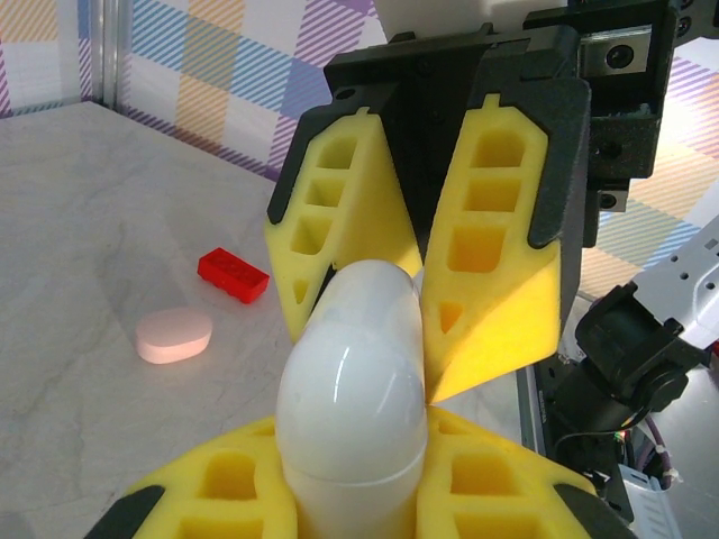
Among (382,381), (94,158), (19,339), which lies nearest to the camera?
(382,381)

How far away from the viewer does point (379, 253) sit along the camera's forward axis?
4.79 inches

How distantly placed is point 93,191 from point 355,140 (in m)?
0.488

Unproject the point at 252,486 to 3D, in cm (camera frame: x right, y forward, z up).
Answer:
(-1.6, 6.9, -3.4)

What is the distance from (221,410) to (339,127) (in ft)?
0.901

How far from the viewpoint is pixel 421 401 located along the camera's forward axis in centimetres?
6.4

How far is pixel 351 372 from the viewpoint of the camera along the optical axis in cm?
5.8

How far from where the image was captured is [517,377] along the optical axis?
487 millimetres

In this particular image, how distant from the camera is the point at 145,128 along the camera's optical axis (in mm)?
671

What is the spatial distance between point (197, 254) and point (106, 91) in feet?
1.473

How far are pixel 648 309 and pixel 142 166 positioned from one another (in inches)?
23.28

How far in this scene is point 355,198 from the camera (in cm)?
10.8

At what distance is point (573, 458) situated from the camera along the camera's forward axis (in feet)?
1.303

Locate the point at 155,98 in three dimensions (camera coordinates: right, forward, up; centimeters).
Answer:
(-33.3, 73.9, 29.2)

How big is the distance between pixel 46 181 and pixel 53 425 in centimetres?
32.1

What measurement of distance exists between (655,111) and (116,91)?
82.1 cm

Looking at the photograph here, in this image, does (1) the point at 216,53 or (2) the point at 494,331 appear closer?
(2) the point at 494,331

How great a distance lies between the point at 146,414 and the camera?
1.019 ft

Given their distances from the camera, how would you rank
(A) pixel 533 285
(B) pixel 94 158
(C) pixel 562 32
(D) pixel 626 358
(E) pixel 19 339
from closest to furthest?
1. (A) pixel 533 285
2. (C) pixel 562 32
3. (E) pixel 19 339
4. (D) pixel 626 358
5. (B) pixel 94 158

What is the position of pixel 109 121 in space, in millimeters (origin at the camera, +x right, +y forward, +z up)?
(-363, 652, 223)

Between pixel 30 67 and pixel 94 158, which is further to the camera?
pixel 30 67

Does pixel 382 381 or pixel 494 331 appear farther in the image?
pixel 494 331

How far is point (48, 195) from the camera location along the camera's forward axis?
468 mm
